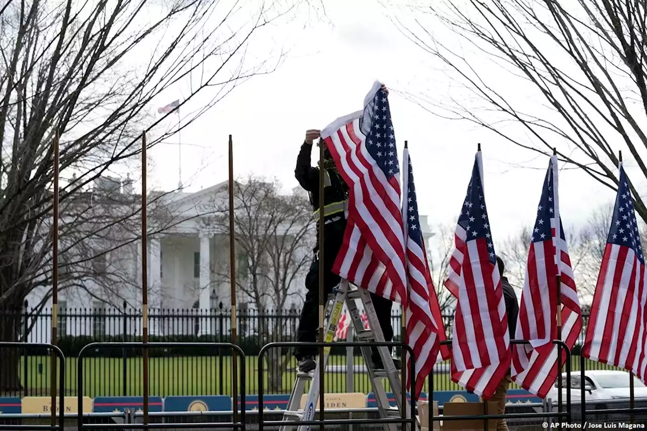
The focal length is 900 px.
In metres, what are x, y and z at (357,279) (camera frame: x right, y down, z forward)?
(0.24, 0.47, 6.52)

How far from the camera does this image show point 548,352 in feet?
24.6

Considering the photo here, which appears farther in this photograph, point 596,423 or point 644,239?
point 644,239

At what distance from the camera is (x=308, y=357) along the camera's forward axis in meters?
6.73

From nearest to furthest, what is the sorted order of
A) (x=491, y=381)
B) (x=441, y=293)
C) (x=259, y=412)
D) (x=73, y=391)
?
(x=259, y=412) → (x=491, y=381) → (x=73, y=391) → (x=441, y=293)

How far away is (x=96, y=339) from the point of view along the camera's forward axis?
108ft

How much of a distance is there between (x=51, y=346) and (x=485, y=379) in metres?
3.43

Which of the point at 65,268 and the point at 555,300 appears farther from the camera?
the point at 65,268

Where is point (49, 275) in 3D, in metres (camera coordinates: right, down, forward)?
(-8.85, 1.92, 28.94)

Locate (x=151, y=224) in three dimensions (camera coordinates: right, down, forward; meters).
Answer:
(-4.86, 0.26, 25.42)

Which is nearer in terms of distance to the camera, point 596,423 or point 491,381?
point 491,381

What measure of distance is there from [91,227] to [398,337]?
38.7 feet

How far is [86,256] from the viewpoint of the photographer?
23.2 metres

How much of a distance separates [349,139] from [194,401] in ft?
30.2

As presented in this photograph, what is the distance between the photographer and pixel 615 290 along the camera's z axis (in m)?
8.15

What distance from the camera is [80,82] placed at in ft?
33.4

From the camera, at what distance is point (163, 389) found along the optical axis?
81.9 feet

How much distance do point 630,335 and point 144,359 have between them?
14.3 ft

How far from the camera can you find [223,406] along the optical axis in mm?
14844

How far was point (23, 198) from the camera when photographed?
10.8 m

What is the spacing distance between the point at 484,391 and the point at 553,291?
3.56 feet

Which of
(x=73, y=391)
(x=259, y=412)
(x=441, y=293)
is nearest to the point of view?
(x=259, y=412)

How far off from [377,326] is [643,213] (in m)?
5.92
